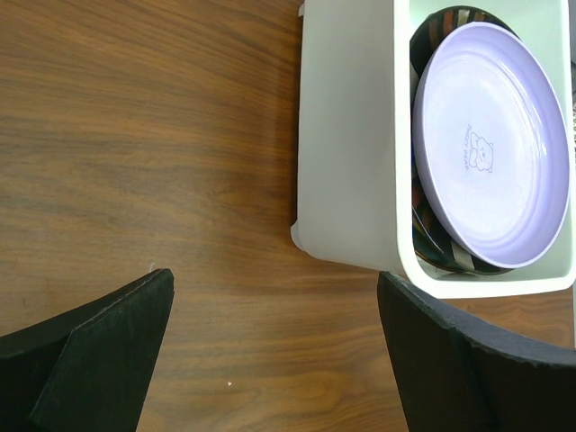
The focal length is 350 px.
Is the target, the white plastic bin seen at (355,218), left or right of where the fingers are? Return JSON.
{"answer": "right"}
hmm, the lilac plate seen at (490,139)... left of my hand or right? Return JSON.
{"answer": "right"}
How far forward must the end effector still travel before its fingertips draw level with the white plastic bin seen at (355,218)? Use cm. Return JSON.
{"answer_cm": 9}
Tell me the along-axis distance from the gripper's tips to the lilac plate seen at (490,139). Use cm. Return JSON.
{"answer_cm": 18}
